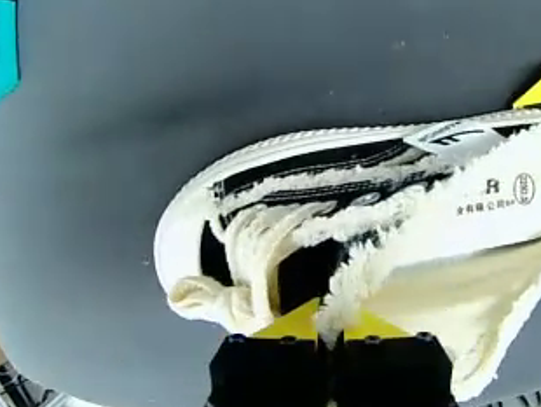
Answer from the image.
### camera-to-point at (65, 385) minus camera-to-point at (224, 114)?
17.3 centimetres

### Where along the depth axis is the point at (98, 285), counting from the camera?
29.8 centimetres

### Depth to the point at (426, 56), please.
17.0 centimetres

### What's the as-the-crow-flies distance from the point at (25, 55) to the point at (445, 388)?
38.4 centimetres

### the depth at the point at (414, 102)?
17.9 centimetres

